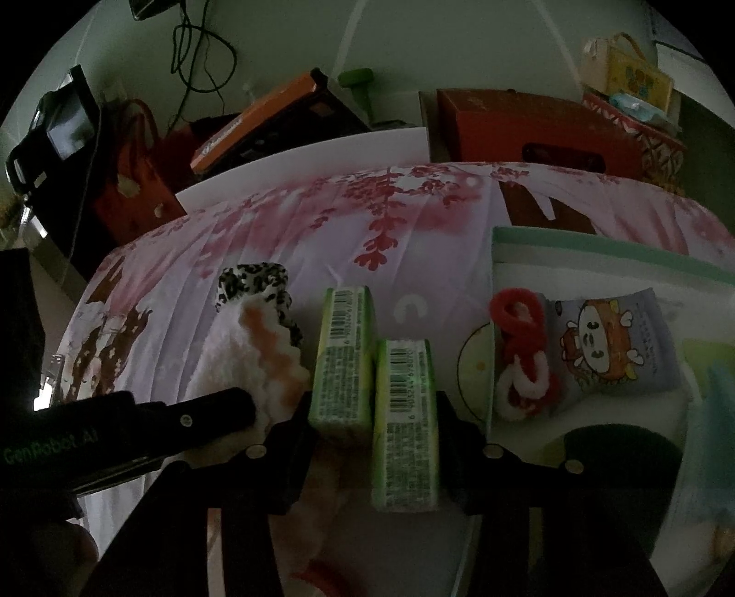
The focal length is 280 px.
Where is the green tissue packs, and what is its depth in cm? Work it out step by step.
Location: (367, 381)
Endpoints: (316, 359), (374, 365)
Size in pixels = √((374 − 316)² + (365 − 359)²) = 58 px
Physical size ≈ 2.2 cm
Distance from the camera = focal length × physical size / size in pixels = 280 × 2.2 / 58 = 10.6 cm
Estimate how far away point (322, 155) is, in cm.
30.8
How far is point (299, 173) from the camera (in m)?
0.327
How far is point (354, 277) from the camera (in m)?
0.197
